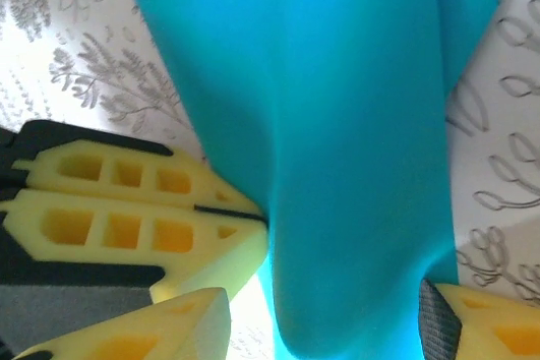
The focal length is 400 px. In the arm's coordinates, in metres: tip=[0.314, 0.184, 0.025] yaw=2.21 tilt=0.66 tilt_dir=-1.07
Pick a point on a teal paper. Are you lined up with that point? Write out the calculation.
Teal paper: pixel (315, 31)
Spot straight below the gripper: (344, 287)
Gap right in the image ≈ -0.008 m
Gap up in the image ≈ 0.061 m
Image right, in the arm's axes = (cos(yaw), sin(yaw)) = (cos(2.21), sin(2.21)) = (-0.597, 0.803)
Image up, in the arm's axes = (-sin(yaw), cos(yaw)) = (-0.803, -0.597)
Move = gap right × image right + gap up × image up = -0.008 × (-0.597, 0.803) + 0.061 × (-0.803, -0.597) = (-0.044, -0.043) m
Target = tip + move = (0.314, 0.184) + (-0.044, -0.043) = (0.270, 0.141) m
Length of the move = √((-0.044)² + (-0.043)²) = 0.062 m
Lined up (within 0.02 m)? 0.062 ≥ 0.02, so no
